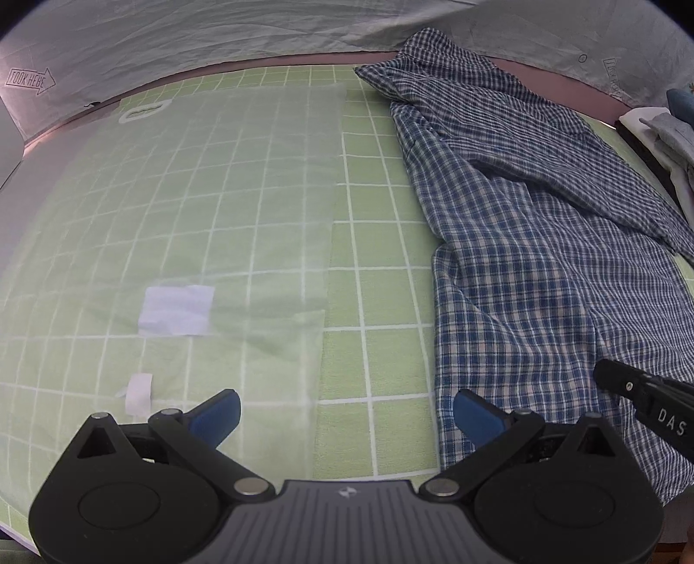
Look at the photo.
1. what is distance of the translucent plastic bag at pixel [208, 208] to the camera
No need to be exact. Say it as you would aloud.
two hundred fifty-seven millimetres
2. what is distance of point [247, 428] to the camera
No need to be exact. Say it as you would aloud.
one hundred seventy-five millimetres
3. what is distance of the green grid mat at pixel [377, 277] to the camera
No need to be exact. Say it as you would aloud.
two hundred twenty-five millimetres
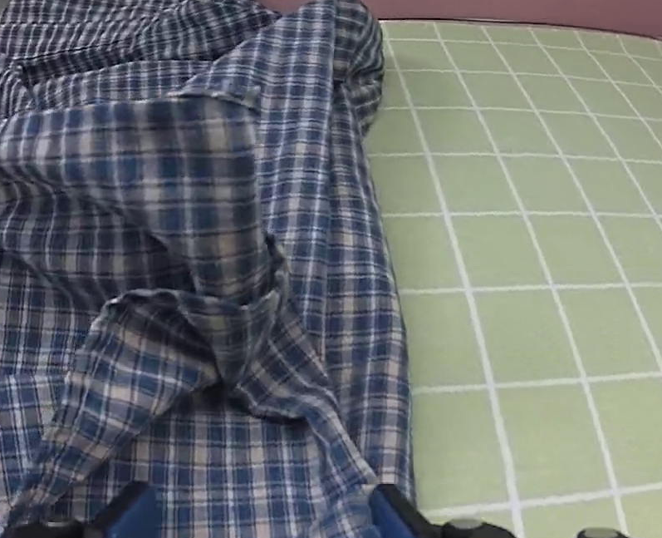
4. what is distance of point [399, 513] to the camera
No need to be exact. Say it as you would aloud.
one hundred fourteen millimetres
5. what is distance of point [545, 396] to the camera
No need to be exact. Say it as you would aloud.
two hundred sixteen millimetres
6. what is distance of the green grid mat at pixel [629, 307] to the camera
No need to be exact. Say it as you would aloud.
two hundred forty-six millimetres
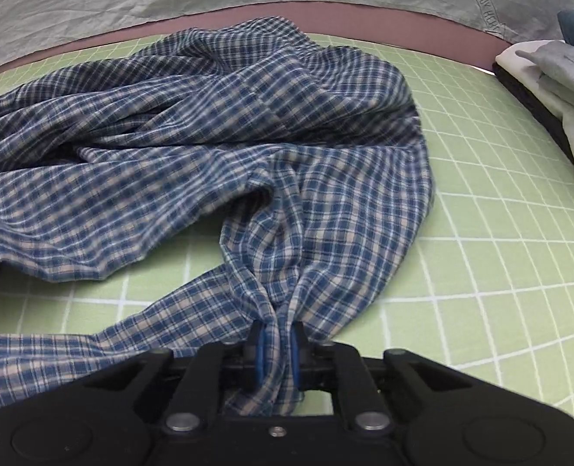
7. what is distance of point [376, 263] to the camera
No need to be exact. Say it as you would aloud.
one hundred seventy-three millimetres
8. what is distance of point [546, 168] to the camera
No need to be exact. Say it as you would aloud.
three hundred nine millimetres
9. what is distance of point [70, 232] to the camera
No need to be exact. Say it as you would aloud.
one hundred seventy-five millimetres
